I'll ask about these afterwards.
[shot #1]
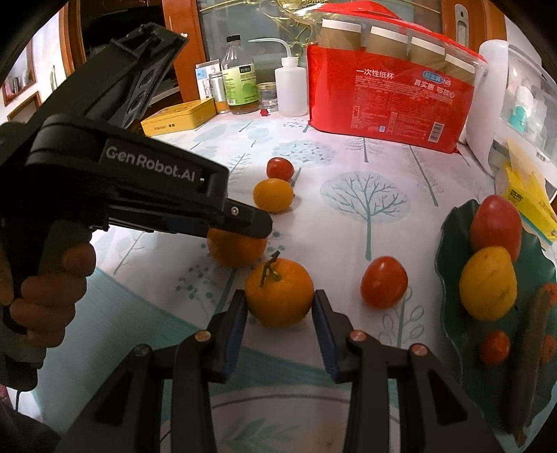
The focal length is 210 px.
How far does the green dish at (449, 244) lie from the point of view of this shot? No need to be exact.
13 centimetres
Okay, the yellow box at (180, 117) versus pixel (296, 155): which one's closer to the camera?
pixel (296, 155)
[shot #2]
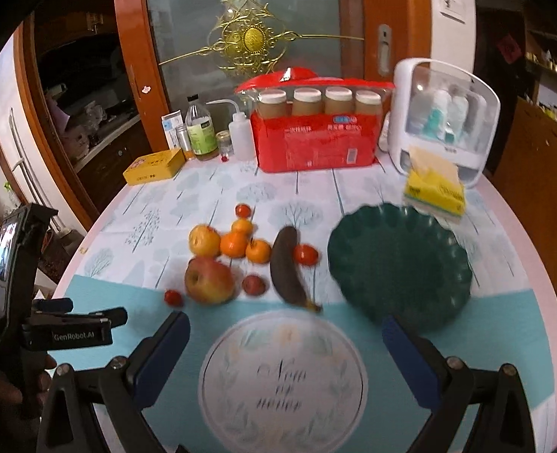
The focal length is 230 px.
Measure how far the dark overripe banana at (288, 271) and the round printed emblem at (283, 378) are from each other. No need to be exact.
14 centimetres
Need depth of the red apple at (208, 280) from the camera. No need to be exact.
28 centimetres
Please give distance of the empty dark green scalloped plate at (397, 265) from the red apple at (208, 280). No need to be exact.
28 centimetres
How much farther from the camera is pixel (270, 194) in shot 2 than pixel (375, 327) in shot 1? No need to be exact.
35 centimetres
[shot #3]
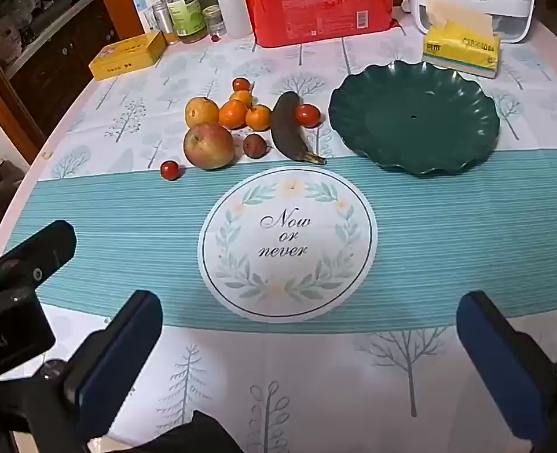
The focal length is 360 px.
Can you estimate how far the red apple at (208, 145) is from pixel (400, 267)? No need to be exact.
27 centimetres
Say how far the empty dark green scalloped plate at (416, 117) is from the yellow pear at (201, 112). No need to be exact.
31 centimetres
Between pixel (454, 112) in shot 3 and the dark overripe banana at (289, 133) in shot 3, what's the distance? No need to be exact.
24 centimetres
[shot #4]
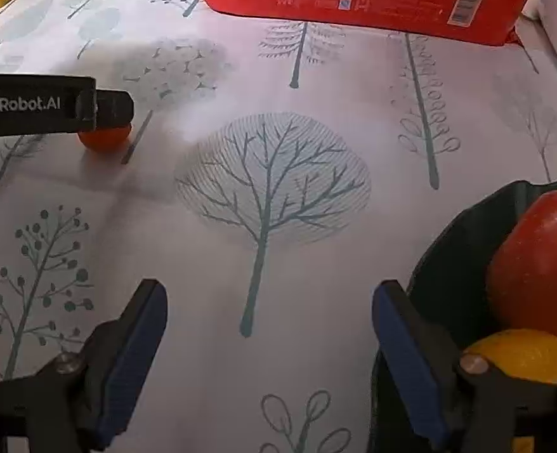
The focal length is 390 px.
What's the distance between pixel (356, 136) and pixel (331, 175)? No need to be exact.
3 centimetres
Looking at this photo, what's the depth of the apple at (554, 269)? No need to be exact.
11 centimetres
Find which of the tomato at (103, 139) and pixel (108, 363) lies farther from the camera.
the tomato at (103, 139)
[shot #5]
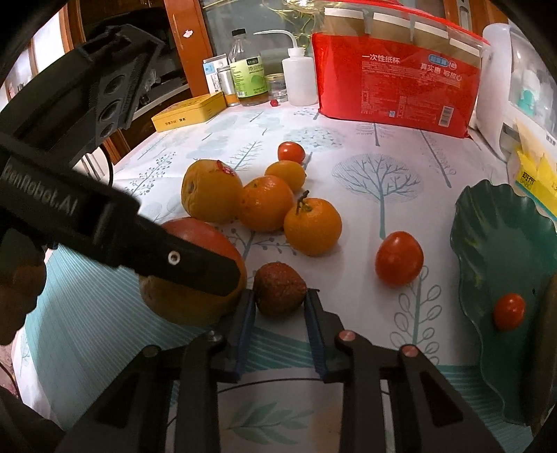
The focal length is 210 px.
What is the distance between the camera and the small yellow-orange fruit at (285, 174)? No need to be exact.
18 centimetres
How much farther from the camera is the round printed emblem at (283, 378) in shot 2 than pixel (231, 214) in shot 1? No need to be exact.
12 centimetres
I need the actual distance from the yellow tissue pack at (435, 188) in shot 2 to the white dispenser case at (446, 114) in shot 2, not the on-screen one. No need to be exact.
23 centimetres
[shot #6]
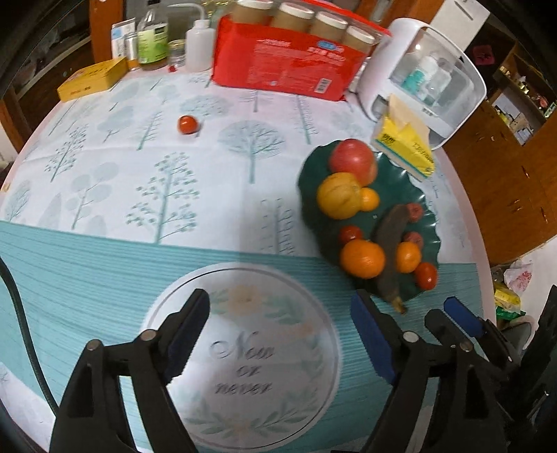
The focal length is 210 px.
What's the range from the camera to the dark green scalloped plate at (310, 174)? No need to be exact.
25 centimetres
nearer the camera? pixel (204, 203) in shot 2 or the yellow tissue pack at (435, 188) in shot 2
the yellow tissue pack at (435, 188) in shot 2
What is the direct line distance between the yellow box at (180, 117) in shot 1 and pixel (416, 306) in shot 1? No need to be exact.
52 centimetres
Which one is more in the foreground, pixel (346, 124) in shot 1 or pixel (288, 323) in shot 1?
pixel (288, 323) in shot 1
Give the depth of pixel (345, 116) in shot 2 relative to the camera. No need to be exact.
42 centimetres
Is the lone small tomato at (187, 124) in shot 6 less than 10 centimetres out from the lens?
no
